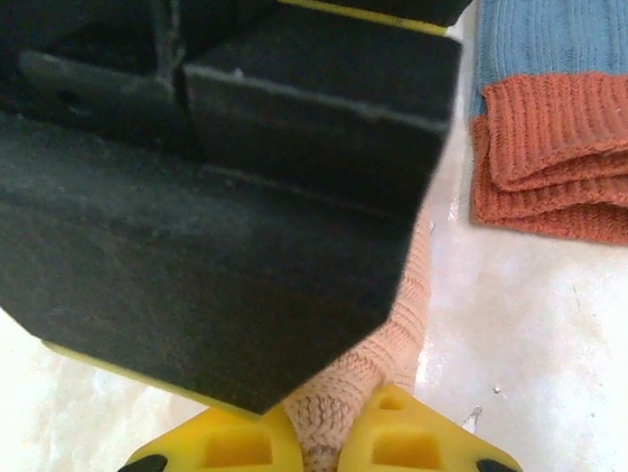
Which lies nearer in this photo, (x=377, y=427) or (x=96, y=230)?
(x=96, y=230)

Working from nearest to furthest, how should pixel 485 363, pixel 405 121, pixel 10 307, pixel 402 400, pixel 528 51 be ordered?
1. pixel 405 121
2. pixel 10 307
3. pixel 402 400
4. pixel 485 363
5. pixel 528 51

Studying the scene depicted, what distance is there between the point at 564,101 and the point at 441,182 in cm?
4.2

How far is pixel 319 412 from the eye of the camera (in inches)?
2.92

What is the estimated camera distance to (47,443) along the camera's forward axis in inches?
5.21

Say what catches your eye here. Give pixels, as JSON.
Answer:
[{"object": "peach sock", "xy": [408, 313]}]

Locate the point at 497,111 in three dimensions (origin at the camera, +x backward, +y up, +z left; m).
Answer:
(-0.135, 0.038, -0.056)

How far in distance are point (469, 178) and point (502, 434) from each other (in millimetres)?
75

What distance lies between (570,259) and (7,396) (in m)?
0.18

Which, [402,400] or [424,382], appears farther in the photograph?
[424,382]

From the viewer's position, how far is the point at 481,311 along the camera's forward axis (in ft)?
0.41

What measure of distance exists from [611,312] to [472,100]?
0.08 meters

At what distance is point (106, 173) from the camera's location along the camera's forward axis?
40mm

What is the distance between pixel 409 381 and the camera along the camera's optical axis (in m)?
0.10

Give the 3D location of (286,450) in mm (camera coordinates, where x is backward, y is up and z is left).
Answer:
(-65, -32, 4)

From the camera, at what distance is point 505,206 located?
125 millimetres

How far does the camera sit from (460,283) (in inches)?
5.04

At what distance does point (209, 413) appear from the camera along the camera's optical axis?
3.01 inches
